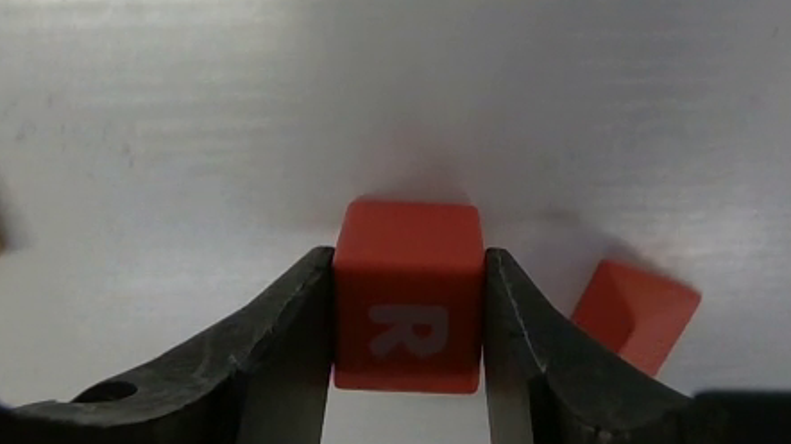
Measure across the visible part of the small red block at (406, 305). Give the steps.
Physical size ≈ 3.9 cm
Opposite edges: (402, 391), (412, 203)
Apparent size = sqrt((412 - 402)^2 + (391 - 203)^2) = 188 px
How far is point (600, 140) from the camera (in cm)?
15.8
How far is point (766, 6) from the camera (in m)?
0.148
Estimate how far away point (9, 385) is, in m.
0.175
